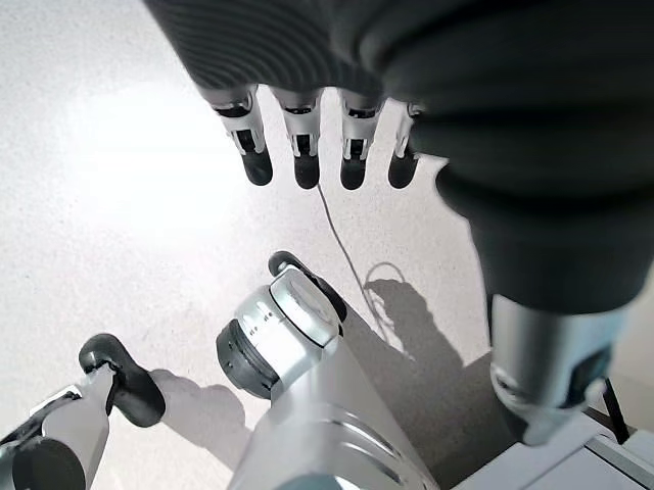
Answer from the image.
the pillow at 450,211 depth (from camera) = Not in frame
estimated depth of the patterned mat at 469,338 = Not in this picture
